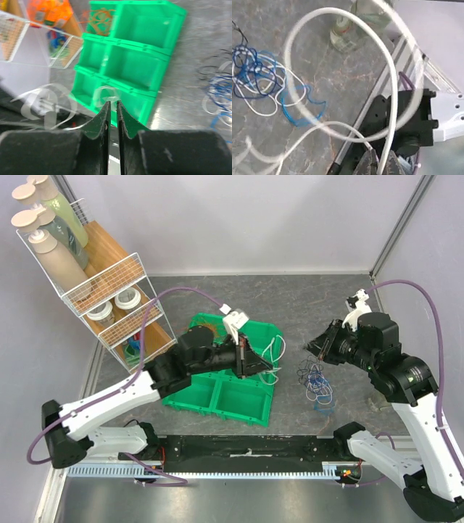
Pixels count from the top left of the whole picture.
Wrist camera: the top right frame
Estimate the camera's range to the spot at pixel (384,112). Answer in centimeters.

59.3 cm

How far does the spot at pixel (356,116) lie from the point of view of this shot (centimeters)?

56.5 cm

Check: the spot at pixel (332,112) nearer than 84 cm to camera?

yep

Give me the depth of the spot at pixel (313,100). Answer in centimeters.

52.7 cm

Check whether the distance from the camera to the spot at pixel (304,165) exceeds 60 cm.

nope

